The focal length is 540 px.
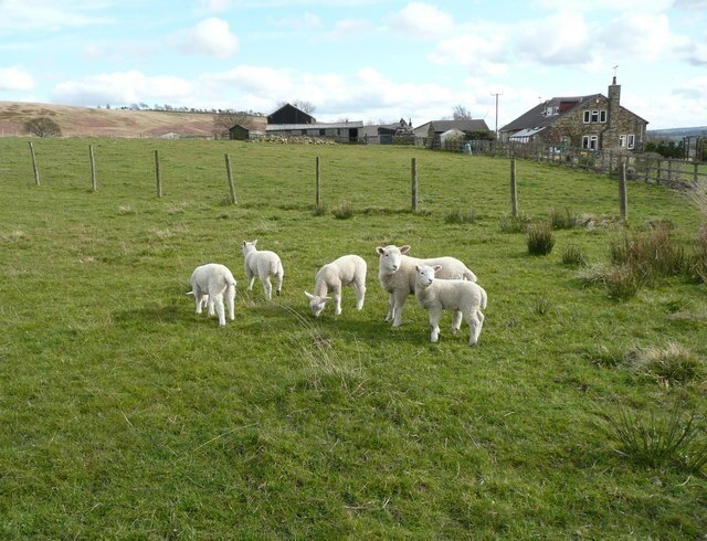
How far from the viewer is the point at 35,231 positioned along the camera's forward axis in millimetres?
15758

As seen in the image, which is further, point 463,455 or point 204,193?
point 204,193

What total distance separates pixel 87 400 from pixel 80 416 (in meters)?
0.35

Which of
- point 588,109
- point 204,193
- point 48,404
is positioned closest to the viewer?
point 48,404

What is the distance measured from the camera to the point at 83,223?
17312 mm

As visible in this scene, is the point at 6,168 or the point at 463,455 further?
the point at 6,168

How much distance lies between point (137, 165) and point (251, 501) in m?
33.2

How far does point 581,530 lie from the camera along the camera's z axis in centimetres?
397

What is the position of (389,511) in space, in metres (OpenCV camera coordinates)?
(0.28, 1.87, 4.21)

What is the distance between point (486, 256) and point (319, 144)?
55.2m

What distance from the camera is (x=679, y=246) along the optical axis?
34.7 feet

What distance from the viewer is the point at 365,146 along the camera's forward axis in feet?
216

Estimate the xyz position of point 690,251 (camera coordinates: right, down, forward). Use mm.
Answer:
(6834, -391, 11031)

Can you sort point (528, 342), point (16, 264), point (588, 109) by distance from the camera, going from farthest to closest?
point (588, 109) > point (16, 264) > point (528, 342)

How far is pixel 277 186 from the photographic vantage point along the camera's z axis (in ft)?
90.1

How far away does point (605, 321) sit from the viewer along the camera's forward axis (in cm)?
791

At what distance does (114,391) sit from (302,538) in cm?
311

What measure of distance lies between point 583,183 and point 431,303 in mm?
25442

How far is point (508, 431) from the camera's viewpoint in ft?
16.9

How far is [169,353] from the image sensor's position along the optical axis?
274 inches

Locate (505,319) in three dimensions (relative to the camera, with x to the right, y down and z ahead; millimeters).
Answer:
(2257, 730, 8094)

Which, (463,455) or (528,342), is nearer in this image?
(463,455)

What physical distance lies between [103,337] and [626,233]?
10.8m
